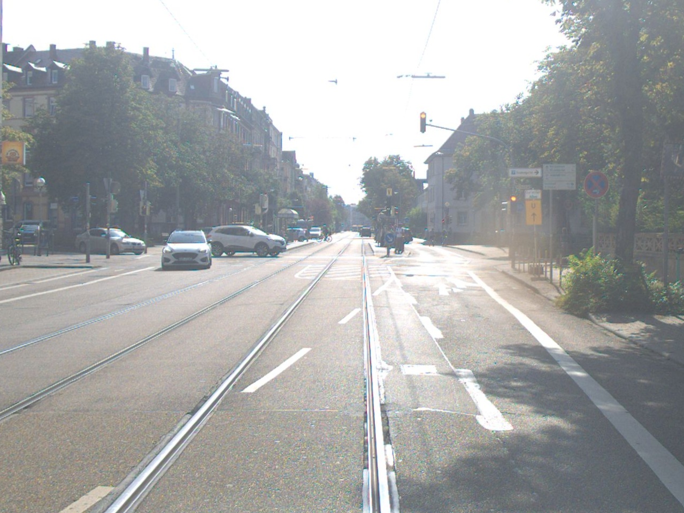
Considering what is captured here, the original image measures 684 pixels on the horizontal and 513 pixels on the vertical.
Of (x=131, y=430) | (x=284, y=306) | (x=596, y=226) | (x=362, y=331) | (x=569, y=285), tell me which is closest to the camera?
(x=131, y=430)

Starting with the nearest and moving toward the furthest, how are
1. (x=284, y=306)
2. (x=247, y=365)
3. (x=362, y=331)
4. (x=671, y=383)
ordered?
(x=671, y=383), (x=247, y=365), (x=362, y=331), (x=284, y=306)

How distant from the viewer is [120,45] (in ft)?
201

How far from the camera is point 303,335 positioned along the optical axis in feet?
41.5

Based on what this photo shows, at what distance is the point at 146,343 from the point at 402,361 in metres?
3.92

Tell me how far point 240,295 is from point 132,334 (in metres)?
7.39

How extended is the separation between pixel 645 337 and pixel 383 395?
693cm

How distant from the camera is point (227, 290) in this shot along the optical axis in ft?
72.6

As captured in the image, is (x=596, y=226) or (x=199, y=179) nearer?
(x=596, y=226)

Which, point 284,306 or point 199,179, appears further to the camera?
point 199,179

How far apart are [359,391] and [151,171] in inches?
2157

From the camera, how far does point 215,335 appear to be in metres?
12.7

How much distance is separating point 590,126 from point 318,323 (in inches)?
1262

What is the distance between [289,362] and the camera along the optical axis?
10036mm

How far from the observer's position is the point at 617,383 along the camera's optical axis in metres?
9.11

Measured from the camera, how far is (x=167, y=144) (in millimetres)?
66305

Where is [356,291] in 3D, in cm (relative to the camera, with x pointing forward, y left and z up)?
(2122, -37, -82)

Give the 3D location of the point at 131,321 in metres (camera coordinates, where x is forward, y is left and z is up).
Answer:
(14.71, 3.48, -1.02)

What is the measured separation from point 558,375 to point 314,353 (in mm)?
3037

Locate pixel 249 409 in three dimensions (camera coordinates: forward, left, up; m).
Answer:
(7.53, 0.79, -1.25)

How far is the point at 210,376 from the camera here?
922cm

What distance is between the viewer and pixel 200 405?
7.74m

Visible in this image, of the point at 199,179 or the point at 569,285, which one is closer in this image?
the point at 569,285
